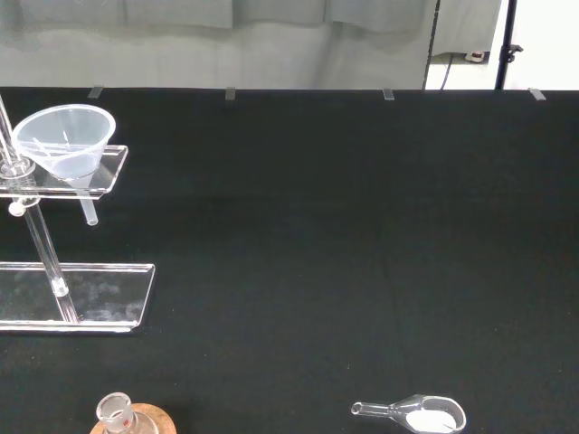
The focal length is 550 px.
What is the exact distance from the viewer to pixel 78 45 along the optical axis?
1296 mm

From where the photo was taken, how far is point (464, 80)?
6.022ft

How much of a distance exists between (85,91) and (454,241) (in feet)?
2.356

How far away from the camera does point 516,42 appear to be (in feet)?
4.373

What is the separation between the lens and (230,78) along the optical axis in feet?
4.454

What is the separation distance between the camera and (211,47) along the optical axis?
51.44 inches

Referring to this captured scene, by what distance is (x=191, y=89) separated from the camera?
3.454 ft

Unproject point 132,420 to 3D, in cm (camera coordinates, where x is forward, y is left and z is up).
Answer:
(47.5, 13.6, -17.3)

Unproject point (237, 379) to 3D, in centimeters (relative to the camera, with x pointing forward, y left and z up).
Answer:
(56.8, 5.6, -16.6)

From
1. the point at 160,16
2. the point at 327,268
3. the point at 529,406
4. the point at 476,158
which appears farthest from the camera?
the point at 160,16

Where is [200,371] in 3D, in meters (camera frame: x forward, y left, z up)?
(0.574, 0.095, -0.159)

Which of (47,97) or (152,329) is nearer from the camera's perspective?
(152,329)

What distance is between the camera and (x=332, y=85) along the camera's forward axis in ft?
4.525

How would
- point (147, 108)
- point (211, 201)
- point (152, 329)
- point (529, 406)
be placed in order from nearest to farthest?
1. point (529, 406)
2. point (152, 329)
3. point (211, 201)
4. point (147, 108)

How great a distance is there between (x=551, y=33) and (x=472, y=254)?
2.786 ft

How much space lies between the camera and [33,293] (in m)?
0.647

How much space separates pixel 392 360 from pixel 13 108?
2.588 feet

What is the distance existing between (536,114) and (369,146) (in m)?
0.335

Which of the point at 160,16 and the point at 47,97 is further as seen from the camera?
the point at 160,16

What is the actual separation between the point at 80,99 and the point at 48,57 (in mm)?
393

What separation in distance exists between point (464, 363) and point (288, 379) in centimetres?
18.9

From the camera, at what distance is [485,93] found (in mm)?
1069

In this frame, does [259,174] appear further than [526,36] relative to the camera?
No
